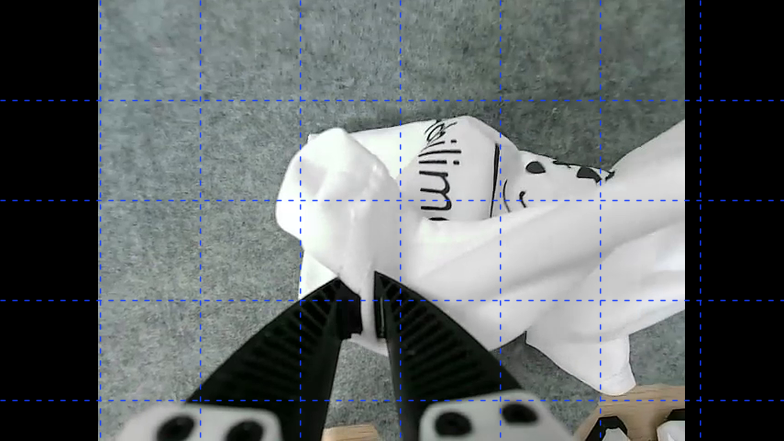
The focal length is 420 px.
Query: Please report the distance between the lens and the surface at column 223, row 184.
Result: Approx. 10.1 inches.
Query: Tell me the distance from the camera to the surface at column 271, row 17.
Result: Approx. 9.4 inches.
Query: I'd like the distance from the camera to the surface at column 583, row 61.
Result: Approx. 9.6 inches.
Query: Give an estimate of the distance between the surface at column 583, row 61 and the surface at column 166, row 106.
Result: Approx. 9.6 inches.
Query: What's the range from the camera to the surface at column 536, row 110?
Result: Approx. 9.8 inches.
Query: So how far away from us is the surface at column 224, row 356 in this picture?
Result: Approx. 11.0 inches.
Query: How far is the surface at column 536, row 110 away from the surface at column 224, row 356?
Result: Approx. 9.9 inches.
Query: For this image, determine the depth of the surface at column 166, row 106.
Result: Approx. 9.7 inches.
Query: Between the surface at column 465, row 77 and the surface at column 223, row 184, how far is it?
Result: Approx. 6.2 inches.
